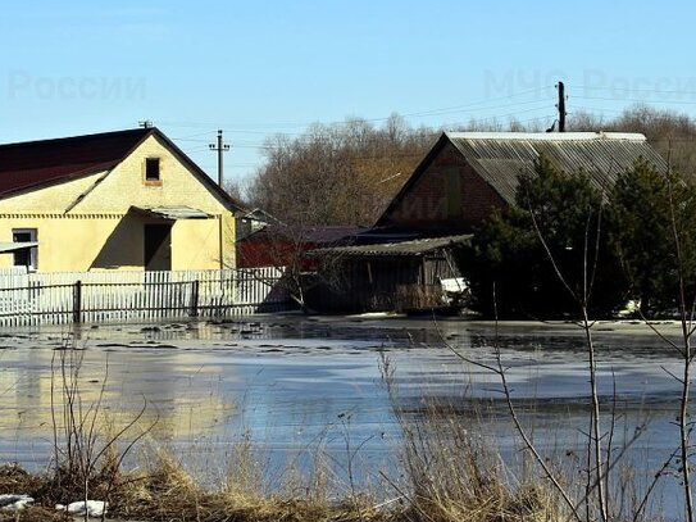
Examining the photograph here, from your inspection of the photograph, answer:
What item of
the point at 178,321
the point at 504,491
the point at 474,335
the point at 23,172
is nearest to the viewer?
the point at 504,491

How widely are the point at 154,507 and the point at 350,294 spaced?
40.6 metres

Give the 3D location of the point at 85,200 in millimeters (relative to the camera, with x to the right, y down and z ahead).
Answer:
(-8886, -2041, 53022)

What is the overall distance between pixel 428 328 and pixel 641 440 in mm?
26342

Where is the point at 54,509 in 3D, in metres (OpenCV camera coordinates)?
(-2.14, 1.81, 11.48)

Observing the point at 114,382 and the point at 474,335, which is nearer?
the point at 114,382

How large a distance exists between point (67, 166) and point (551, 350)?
2883 centimetres

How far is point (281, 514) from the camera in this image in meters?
10.8

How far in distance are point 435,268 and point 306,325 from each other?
844 centimetres

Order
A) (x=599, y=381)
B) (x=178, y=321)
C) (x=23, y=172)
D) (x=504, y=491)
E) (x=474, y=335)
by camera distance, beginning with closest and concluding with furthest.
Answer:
(x=504, y=491)
(x=599, y=381)
(x=474, y=335)
(x=178, y=321)
(x=23, y=172)

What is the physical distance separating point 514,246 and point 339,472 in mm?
31941

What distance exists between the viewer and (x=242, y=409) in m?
19.1

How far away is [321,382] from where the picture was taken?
23.6m

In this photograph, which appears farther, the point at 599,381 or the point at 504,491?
the point at 599,381

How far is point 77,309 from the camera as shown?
158 ft

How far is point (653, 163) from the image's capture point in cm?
5881

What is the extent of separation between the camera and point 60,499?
11.8m

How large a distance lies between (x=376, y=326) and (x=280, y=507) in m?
32.1

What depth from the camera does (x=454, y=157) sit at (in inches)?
2209

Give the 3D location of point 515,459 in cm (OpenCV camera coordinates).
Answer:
(139, 165, 1299)

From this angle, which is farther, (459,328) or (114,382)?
(459,328)

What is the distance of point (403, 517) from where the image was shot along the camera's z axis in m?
9.94

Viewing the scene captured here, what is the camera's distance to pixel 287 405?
19680 millimetres
